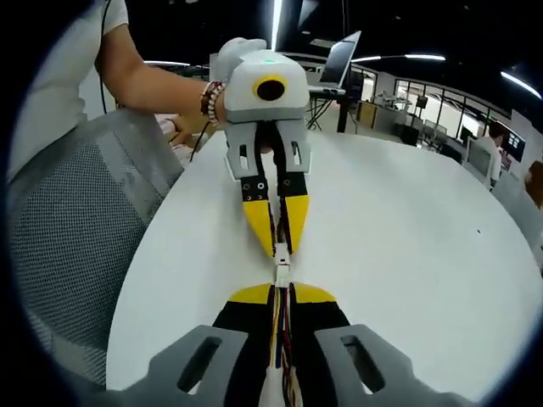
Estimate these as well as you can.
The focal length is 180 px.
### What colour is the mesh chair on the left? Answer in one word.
Grey

### Find the distance between the point at 383,75 and the camera. No need to be exact.
approximately 405 centimetres

### Guess how far the white connector located at 281,273 is from the lens. No need to be exact.
approximately 13 centimetres

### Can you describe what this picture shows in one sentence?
Two grippers with yellow-tipped jaws meet at a small white connector with coloured wires above a white table, with a person's arm holding the far gripper in an office-like room.

### How far does the camera sit from the point at 338,225? No need to be exact.
approximately 21 centimetres

### What distance is the point at 190,326 from the camera at? No need to be exact.
approximately 11 centimetres

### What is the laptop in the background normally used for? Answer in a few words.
Computing tasks

